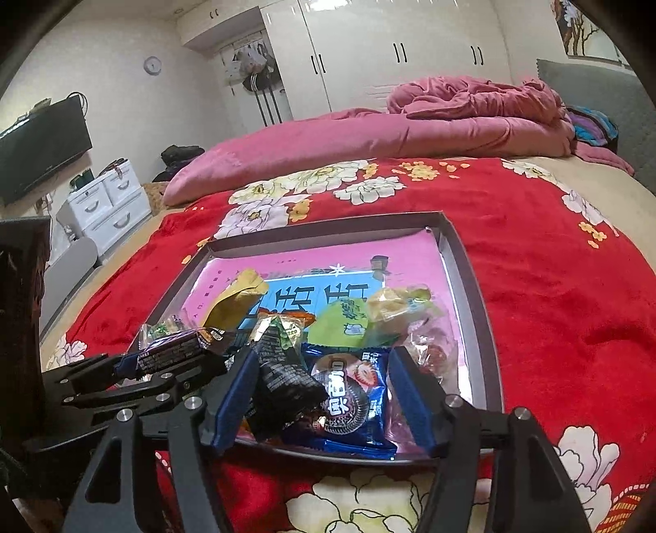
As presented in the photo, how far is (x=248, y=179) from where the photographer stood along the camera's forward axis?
0.56 meters

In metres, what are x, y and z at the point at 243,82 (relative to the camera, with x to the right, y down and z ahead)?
(-1.036, -2.599, 2.279)

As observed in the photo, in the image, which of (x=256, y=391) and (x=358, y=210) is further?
(x=358, y=210)

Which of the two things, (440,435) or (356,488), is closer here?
(440,435)

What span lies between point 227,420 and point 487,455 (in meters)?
0.13

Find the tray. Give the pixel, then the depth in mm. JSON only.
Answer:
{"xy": [471, 287], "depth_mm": 162}

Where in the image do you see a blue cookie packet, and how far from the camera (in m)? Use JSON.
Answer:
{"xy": [353, 397], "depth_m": 0.125}

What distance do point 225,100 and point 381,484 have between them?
3670 mm

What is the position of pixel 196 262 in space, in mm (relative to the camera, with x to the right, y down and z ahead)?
(-168, -33, 296)

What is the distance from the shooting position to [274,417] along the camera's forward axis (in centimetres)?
11.6

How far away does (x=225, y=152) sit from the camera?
60.8 centimetres

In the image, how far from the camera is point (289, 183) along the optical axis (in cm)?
47.4

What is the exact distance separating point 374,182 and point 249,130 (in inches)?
127.66

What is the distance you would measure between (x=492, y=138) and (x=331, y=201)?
0.51 meters

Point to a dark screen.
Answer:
(41, 143)

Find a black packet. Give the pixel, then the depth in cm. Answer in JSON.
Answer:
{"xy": [283, 381], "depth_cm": 11.6}

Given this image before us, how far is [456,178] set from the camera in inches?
12.95

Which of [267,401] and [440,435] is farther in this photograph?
[267,401]

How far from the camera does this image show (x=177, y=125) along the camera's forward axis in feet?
5.87

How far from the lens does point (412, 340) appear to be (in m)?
0.14

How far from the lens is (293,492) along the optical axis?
0.363ft
